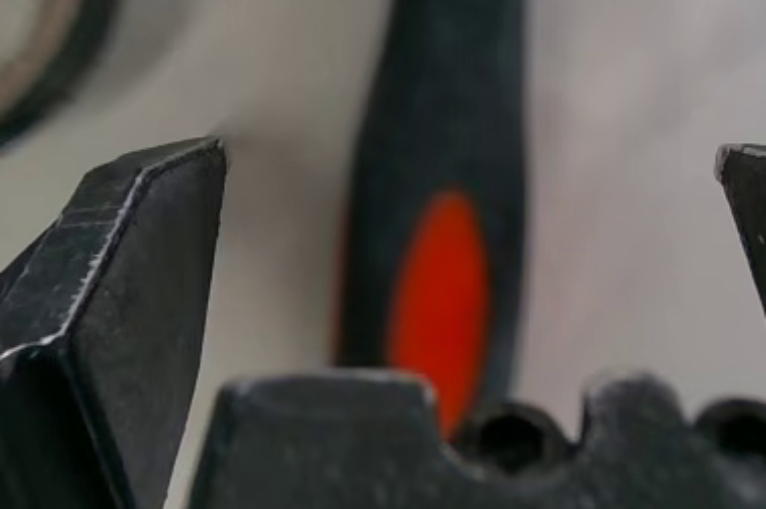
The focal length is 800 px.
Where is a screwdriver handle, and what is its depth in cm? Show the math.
Pixel: (441, 186)
Endpoints: (365, 112), (524, 126)
Size in pixels = sqrt((524 - 365)**2 + (126 - 112)**2) = 160 px
True size ~ 2.2 cm
Distance from the camera = focal length * true size / size in pixels = 800 * 2.2 / 160 = 11.0 cm
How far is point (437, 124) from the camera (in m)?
0.10
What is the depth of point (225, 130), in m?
0.11
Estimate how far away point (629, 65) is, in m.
0.12
